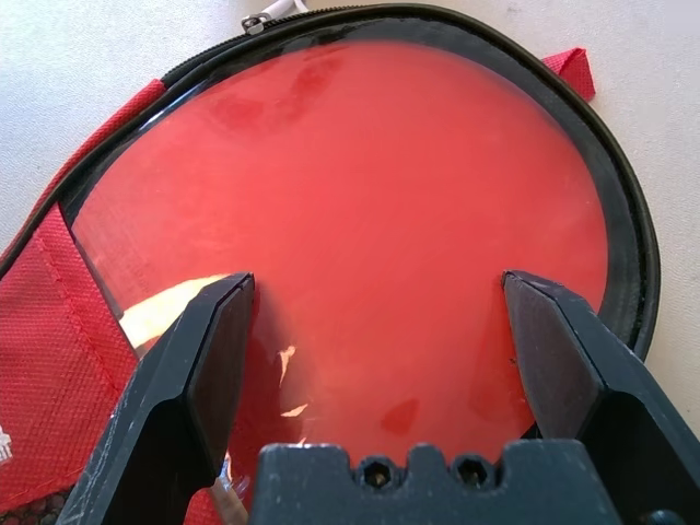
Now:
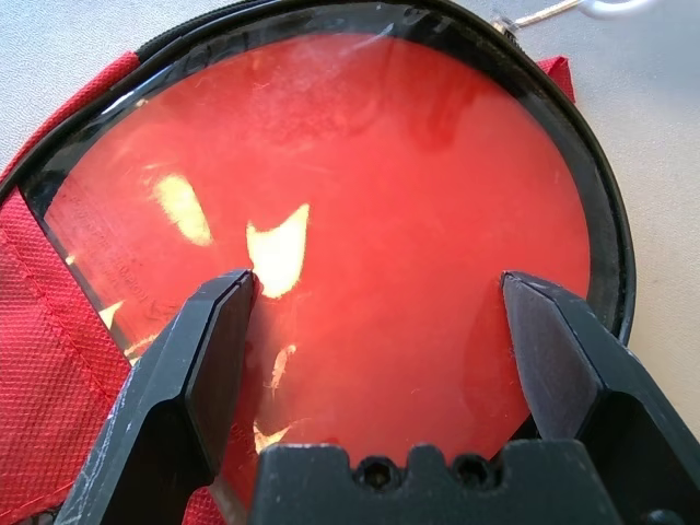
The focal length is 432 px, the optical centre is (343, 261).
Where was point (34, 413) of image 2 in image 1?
[52, 403]
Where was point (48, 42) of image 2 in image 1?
[93, 78]
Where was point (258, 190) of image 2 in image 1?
[266, 197]
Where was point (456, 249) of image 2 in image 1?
[462, 248]
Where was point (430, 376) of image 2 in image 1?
[432, 378]
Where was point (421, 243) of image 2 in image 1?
[425, 242]
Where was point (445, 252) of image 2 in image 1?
[451, 250]
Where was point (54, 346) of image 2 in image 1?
[73, 342]
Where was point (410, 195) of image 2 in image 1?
[415, 195]
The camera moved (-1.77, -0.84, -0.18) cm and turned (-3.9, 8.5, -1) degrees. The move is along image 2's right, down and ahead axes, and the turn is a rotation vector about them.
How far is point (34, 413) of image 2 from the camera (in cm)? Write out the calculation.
In image 1: (52, 403)
Lens distortion: small
Without the rotation = (52, 403) rotated by (3.9, -8.5, 1) degrees = (-47, 380)
Parallax in x = -47 − 34 = -81 px
Pixels from centre = -47 − 343 = -390 px
Depth = (focal length × move right − pixels from centre × move ahead) ÷ parallax = (432 × (-1.77) − (-390) × (-0.18)) ÷ (-81) = (-764.64 − 70.2) ÷ (-81) = -834.84 ÷ (-81) = 10.3 cm
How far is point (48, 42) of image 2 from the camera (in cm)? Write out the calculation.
In image 1: (93, 78)
Lens distortion: small
Without the rotation = (93, 78) rotated by (3.9, -8.5, 1) degrees = (-8, 14)
Parallax in x = -8 − 48 = -56 px
Pixels from centre = -8 − 343 = -351 px
Depth = (focal length × move right − pixels from centre × move ahead) ÷ parallax = (432 × (-1.77) − (-351) × (-0.18)) ÷ (-56) = (-764.64 − 63.18) ÷ (-56) = -827.82 ÷ (-56) = 14.8 cm
